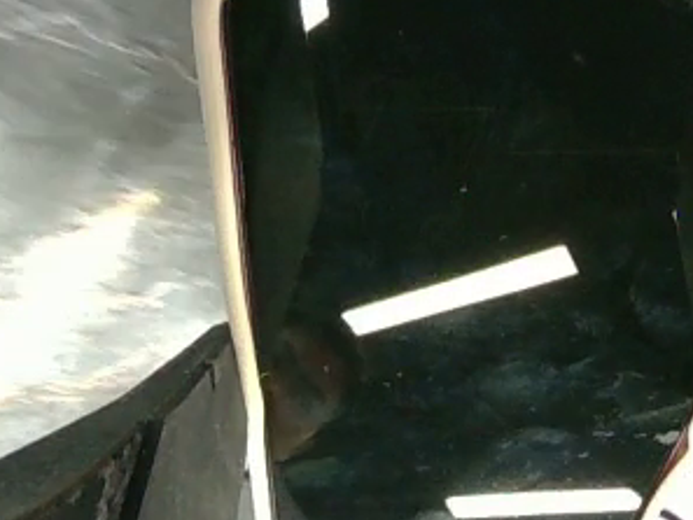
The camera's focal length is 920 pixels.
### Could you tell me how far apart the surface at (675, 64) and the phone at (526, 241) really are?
around 32 millimeters

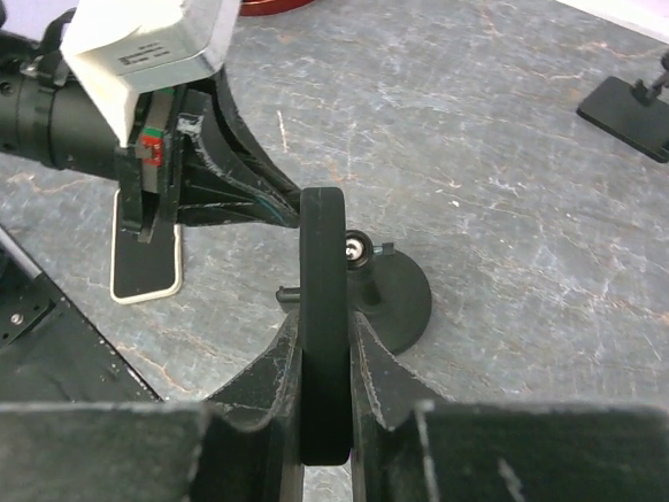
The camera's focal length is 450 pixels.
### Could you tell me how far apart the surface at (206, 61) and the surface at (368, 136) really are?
around 407 millimeters

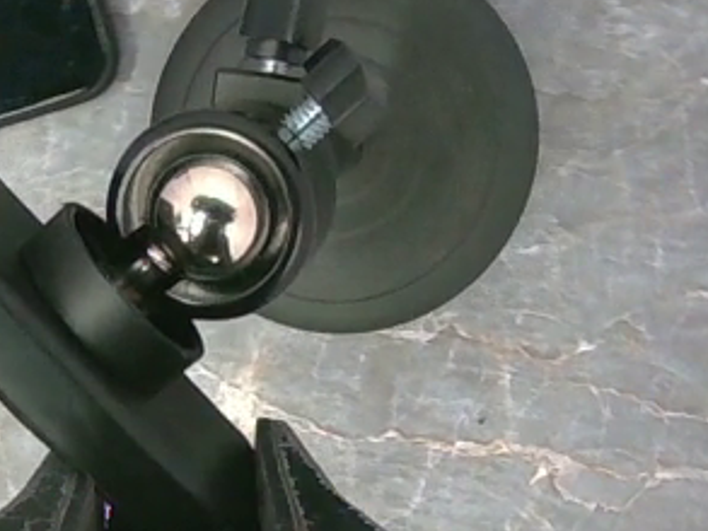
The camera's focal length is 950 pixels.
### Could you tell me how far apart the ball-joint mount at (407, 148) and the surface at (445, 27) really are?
around 35 millimeters

